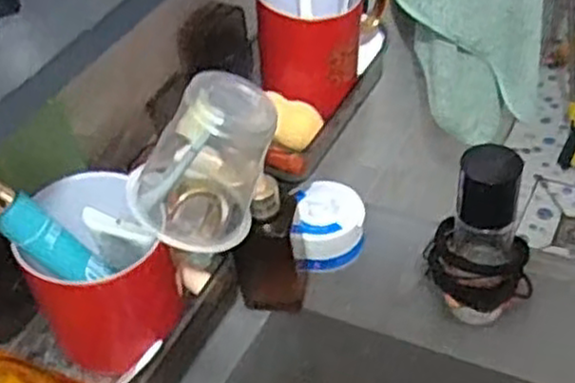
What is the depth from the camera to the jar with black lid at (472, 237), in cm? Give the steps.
Edges: (470, 146), (483, 325)
Real size parallel to the image plane ≈ 12.5 cm
Size in the image = sqrt((483 - 470)^2 + (325 - 146)^2) = 179 px
Focal length ≈ 750 px
Distance from the camera = focal length * real size / size in the image = 750 * 12.5 / 179 = 52.4 cm
